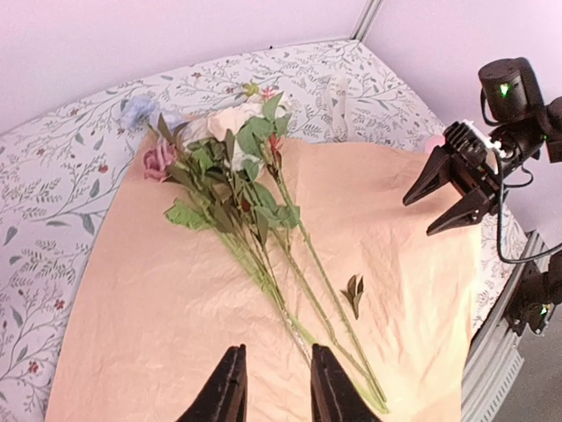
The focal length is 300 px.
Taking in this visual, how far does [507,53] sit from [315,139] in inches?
19.47

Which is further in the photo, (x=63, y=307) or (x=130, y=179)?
(x=130, y=179)

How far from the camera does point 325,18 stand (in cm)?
64.7

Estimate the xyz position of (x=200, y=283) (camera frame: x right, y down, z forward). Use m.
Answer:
(-0.094, 0.093, 0.347)

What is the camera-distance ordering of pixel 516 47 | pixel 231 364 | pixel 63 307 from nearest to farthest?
1. pixel 231 364
2. pixel 63 307
3. pixel 516 47

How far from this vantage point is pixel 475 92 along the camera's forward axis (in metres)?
0.580

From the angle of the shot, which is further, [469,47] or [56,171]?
[469,47]

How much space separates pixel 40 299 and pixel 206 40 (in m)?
0.527

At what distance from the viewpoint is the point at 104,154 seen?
1.297ft

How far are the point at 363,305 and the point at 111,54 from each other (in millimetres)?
561

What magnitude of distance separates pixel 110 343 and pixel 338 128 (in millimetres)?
492

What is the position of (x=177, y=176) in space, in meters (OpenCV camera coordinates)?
(-0.118, -0.036, 0.336)

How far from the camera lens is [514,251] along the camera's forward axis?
20.24 inches

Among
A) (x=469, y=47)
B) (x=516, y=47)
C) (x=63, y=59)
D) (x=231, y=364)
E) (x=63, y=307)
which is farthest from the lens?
(x=469, y=47)

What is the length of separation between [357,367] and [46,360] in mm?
390

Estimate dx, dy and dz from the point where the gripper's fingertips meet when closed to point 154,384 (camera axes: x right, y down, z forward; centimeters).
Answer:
(-13.3, 13.8, 16.9)

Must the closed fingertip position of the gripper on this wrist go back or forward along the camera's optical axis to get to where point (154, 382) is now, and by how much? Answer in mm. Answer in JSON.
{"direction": "forward", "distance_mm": 171}

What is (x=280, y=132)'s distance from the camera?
17.70 inches

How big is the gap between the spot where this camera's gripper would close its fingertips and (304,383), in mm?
272

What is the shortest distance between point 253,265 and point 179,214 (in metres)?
0.117

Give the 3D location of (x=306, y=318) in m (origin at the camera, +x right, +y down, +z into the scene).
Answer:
(0.034, 0.139, 0.354)

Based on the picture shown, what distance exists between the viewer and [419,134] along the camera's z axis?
0.594 m

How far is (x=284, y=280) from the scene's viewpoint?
37.3 centimetres

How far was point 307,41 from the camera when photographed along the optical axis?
0.684m

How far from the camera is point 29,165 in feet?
1.154

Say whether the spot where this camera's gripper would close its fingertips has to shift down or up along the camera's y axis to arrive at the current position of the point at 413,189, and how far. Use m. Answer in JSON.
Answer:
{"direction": "up", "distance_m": 0.072}

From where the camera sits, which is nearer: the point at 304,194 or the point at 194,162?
the point at 194,162
